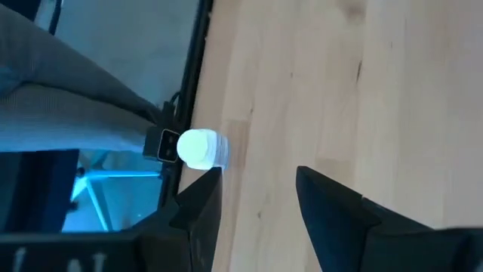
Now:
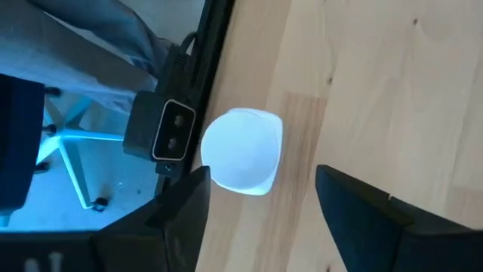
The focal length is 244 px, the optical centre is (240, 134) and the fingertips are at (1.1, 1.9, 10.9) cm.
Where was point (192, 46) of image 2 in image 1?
[177, 100]
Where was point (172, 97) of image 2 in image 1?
[166, 127]
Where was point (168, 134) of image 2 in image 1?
[166, 147]
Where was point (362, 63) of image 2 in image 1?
[267, 100]
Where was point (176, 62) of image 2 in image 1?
[169, 110]
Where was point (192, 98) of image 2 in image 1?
[179, 129]
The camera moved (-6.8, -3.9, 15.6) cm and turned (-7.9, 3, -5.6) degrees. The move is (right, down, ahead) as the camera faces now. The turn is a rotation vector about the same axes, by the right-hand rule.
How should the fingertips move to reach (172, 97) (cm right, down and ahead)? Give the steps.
In image 1: (166, 127)
Lens distortion: small, but the point shifts too little to triangulate reliably
Depth by eye ~ 17.2 cm
Right of the camera = (x - centre x) * depth / focal length = (172 - 240) * 17.2 / 244 = -4.8 cm
Down from the camera = (y - centre y) * depth / focal length = (97 - 134) * 17.2 / 244 = -2.6 cm
From the fingertips = (right, down, depth) - fingertips = (-4.8, -2.6, 17.2) - (1.1, 1.9, 10.9) = (-5.9, -4.5, 6.3) cm
Would the fingertips close on that exact spot? no
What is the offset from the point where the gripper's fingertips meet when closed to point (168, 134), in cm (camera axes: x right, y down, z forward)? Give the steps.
In image 1: (166, 147)
Lens distortion: small
Corrected for the turn = (166, 147) rotated by (7.9, -3, 5.6) degrees = (152, 105)
Parallax in y = 105 - 134 = -29 px
Pixels from centre = 105 - 134 = -29 px
Depth = (focal length * move down - pixels from centre * move ahead) / parallax = (244 * (-3.9) - (-29) * 15.6) / (-29) = (-951.6 - (-452.4)) / (-29) = -499.2 / (-29) = 17.2 cm
Right of the camera = (x - centre x) * depth / focal length = (168 - 240) * 17.2 / 244 = -5.1 cm
Down from the camera = (y - centre y) * depth / focal length = (134 - 134) * 17.2 / 244 = 0.0 cm
From the fingertips = (right, down, depth) - fingertips = (-5.1, 0.0, 17.2) - (1.1, 1.9, 10.9) = (-6.2, -1.9, 6.3) cm
Would the fingertips close on that exact spot? no
